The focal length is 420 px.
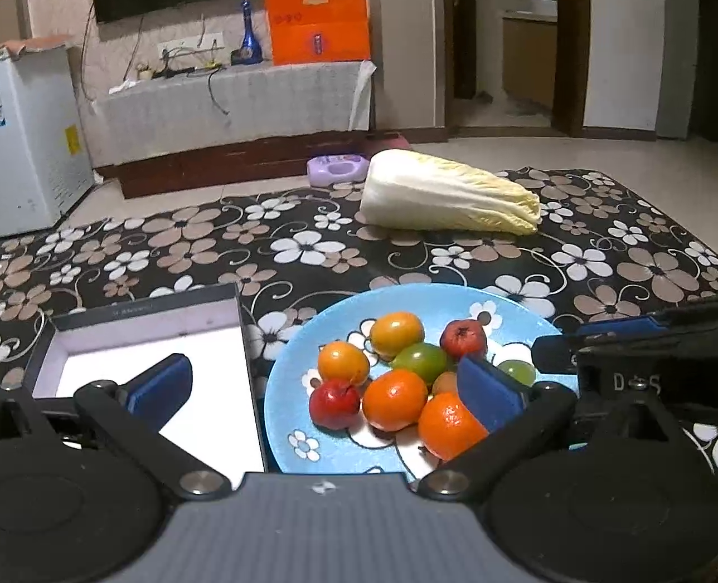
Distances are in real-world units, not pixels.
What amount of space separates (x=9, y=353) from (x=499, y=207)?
53.4 cm

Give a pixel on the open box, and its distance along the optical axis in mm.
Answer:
[149, 341], 321 mm

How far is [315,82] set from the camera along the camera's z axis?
156.1 centimetres

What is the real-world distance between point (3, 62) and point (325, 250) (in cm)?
170.6

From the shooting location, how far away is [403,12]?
1.760 metres

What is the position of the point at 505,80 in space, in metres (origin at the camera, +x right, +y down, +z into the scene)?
(1.310, -1.794, 3.119)

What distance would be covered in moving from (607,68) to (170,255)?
2.862 metres

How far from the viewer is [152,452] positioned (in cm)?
6.7

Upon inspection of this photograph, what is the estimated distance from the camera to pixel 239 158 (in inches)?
67.43

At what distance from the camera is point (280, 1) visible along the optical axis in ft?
4.396

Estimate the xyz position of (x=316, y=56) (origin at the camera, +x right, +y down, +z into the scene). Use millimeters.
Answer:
(-164, -972, 1526)

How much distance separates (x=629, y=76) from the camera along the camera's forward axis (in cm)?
214.4

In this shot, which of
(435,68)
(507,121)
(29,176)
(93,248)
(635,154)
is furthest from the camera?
(507,121)

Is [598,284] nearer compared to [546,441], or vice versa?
[546,441]

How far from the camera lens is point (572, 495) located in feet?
0.178

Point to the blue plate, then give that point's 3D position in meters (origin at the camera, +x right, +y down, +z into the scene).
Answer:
(505,305), at (0.112, 0.012, 0.305)

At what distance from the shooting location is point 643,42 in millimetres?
1994

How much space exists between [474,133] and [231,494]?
261.0cm

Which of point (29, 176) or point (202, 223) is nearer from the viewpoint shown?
point (202, 223)

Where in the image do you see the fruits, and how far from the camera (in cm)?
(394, 400), 23.5 cm
